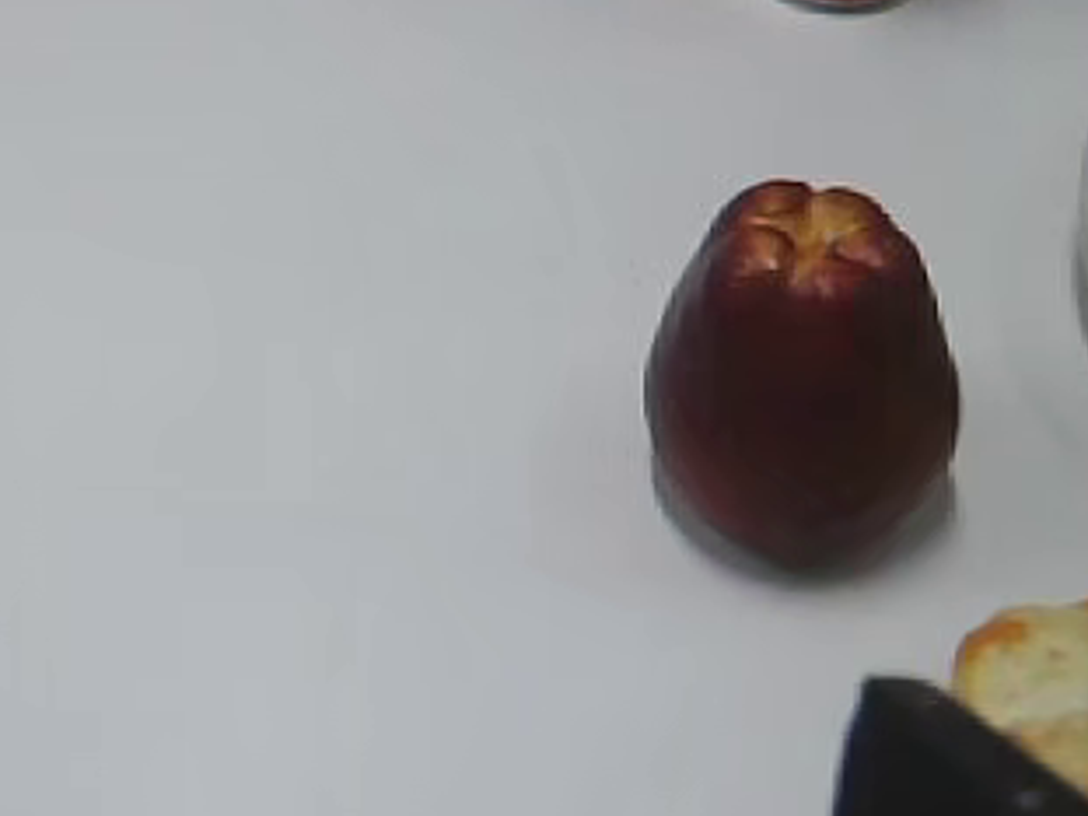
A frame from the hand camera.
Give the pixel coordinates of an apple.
column 802, row 376
